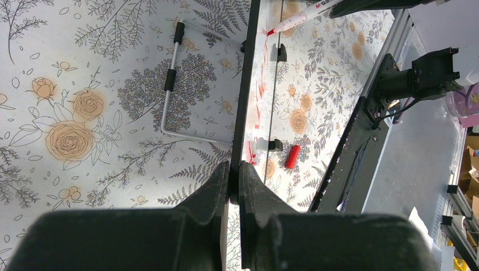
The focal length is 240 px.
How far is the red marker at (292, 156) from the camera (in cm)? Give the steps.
Physical size ≈ 4.0 cm
Edges: (289, 168), (296, 145)
Apparent size = √((296 - 289)² + (168 - 145)²) = 24 px
Distance = focal length × physical size / apparent size = 240 × 4.0 / 24 = 40.0 cm
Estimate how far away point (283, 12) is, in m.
0.419
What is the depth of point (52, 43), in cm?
23.8
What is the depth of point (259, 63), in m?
0.175
